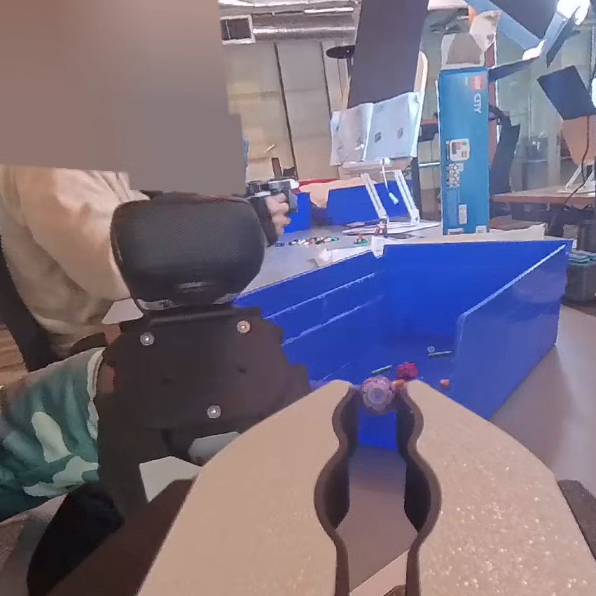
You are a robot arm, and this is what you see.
(1) Give the depth of the point at (226,535) relative to the camera. Answer in inches. Roughly is fine.
Solution: 3 in.
(2) Give the depth of the point at (188,541) relative to the camera. Answer in inches. Roughly is fine.
Solution: 3 in.
(3) how far apart the point at (54,401) and the point at (185,379)
Answer in inches. Roughly is fine.
Solution: 5 in.
(4) Is distance camera to the point at (54,401) smaller than 30 in? Yes or no?
Solution: Yes.
(5) What's the distance from my viewpoint to the point at (185,379)? Answer in inches. Roughly is fine.
Solution: 10 in.
(6) From where this photo was taken, how far away is the point at (227,587)? Answer in inches. Roughly is fine.
Solution: 3 in.
